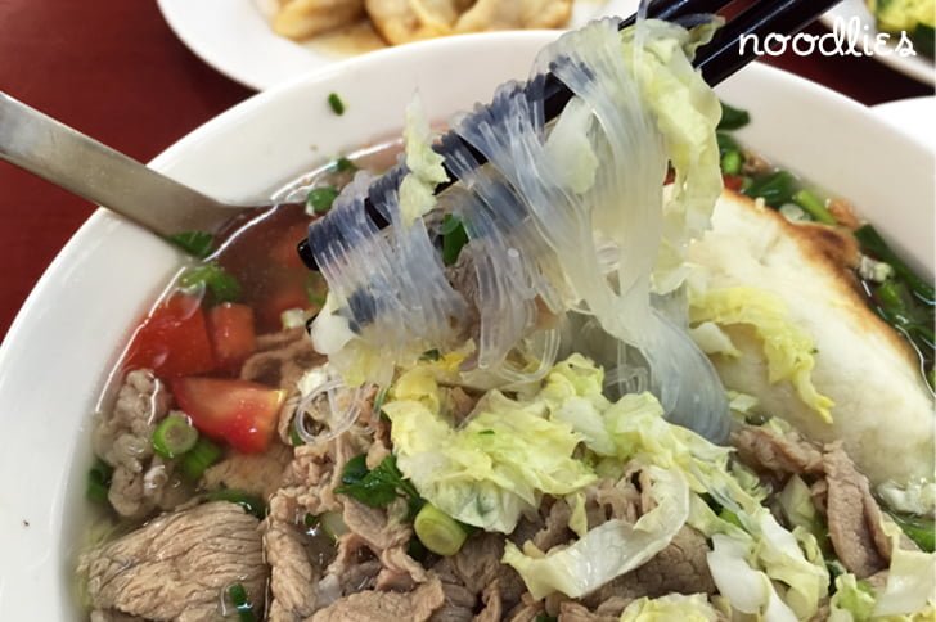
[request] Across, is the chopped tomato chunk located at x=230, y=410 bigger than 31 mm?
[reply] No
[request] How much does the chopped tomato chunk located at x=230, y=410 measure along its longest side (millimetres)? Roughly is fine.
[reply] 25 mm
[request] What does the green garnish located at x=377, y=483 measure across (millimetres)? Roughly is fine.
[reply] 11 mm
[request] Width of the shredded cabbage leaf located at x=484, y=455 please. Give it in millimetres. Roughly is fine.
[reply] 27 mm
